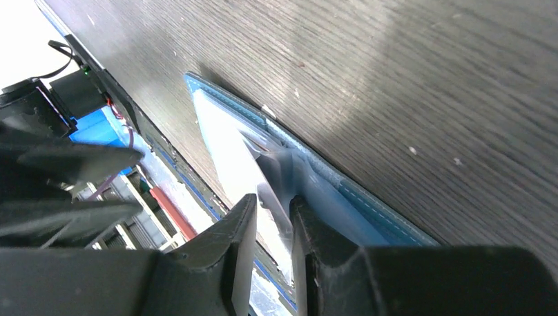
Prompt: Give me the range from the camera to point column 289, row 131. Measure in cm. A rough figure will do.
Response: 13 centimetres

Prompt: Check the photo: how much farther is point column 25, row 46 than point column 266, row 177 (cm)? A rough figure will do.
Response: 49 centimetres

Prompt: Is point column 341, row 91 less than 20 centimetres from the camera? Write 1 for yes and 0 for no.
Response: 1

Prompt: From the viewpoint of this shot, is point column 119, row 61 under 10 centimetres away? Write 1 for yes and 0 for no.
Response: 0

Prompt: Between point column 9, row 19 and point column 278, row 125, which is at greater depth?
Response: point column 9, row 19

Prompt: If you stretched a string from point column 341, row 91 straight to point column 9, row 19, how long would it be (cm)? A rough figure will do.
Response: 77 centimetres

